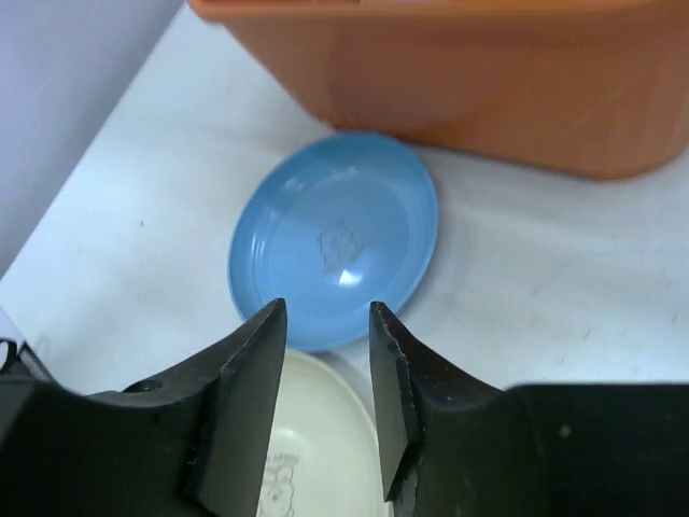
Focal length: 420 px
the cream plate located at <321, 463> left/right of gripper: left
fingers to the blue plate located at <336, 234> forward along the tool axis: 17.4 cm
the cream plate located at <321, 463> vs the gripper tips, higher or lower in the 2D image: lower
